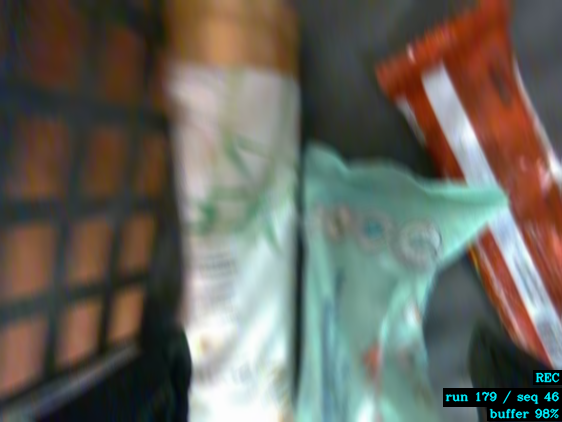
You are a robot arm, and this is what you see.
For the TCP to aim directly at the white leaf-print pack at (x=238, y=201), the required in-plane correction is 0.04 m to the left and 0.01 m up.
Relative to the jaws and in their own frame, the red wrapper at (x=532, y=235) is 0.07 m to the right, 0.01 m up and 0.05 m forward.
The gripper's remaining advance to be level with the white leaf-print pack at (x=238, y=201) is 0.06 m.
